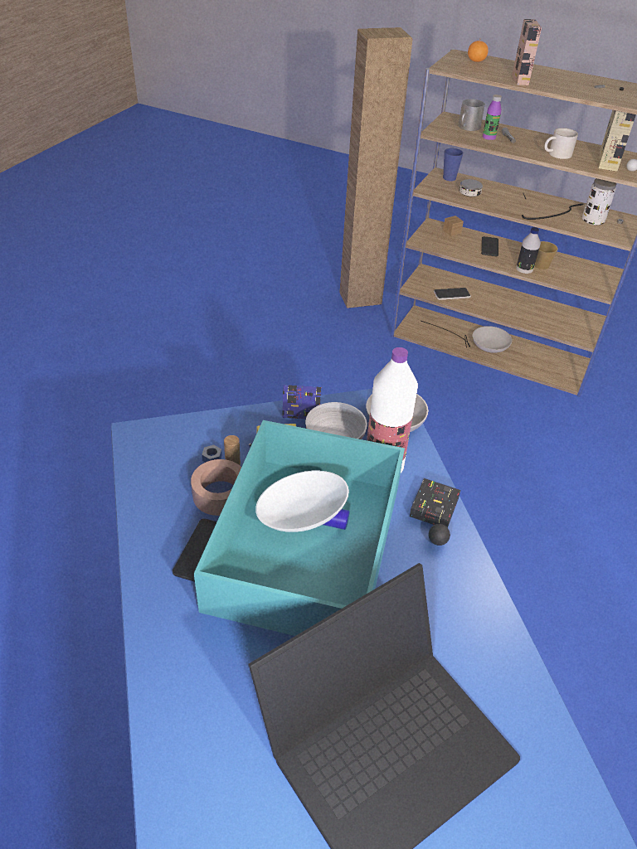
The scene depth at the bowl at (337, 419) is 1.69 m.
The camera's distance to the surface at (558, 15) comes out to 3.70 m.
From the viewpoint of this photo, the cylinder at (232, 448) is 1.55 m away.
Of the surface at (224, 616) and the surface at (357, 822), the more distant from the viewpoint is the surface at (224, 616).
